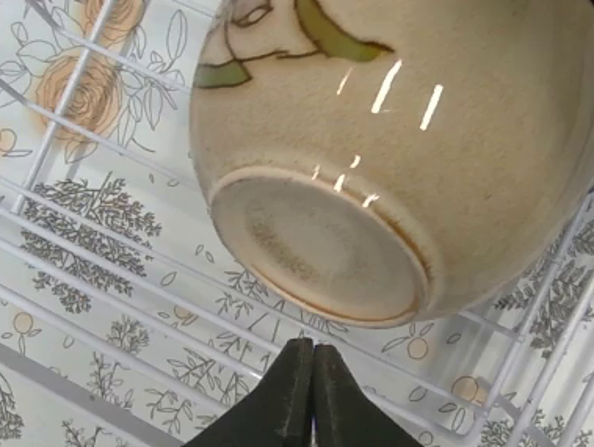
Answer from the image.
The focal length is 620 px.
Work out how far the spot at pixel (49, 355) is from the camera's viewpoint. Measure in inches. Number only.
10.3
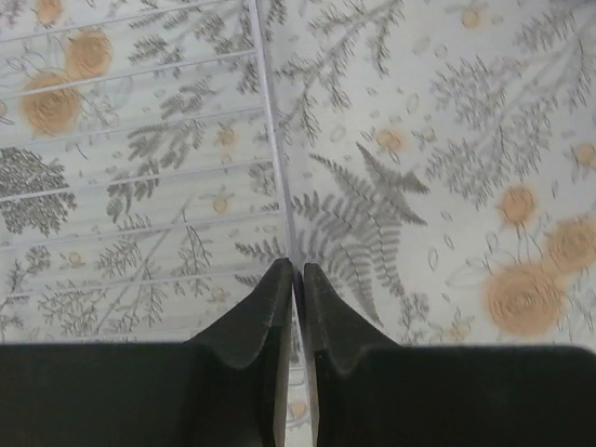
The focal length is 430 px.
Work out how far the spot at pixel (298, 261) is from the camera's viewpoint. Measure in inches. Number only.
10.2
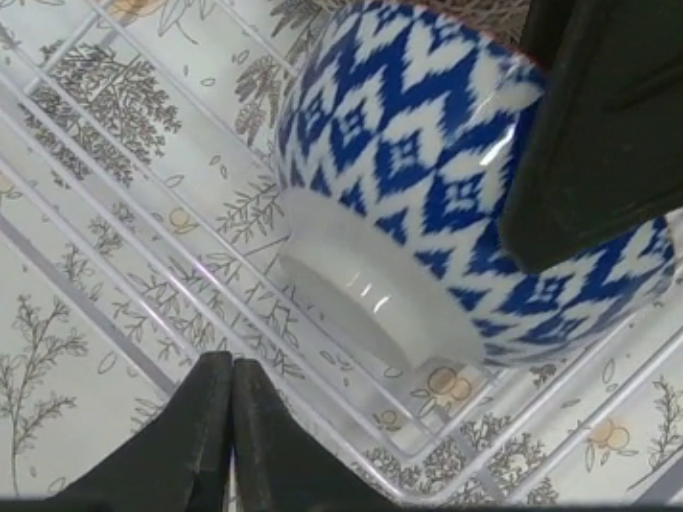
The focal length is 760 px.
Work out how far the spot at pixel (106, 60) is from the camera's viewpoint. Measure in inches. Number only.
11.2
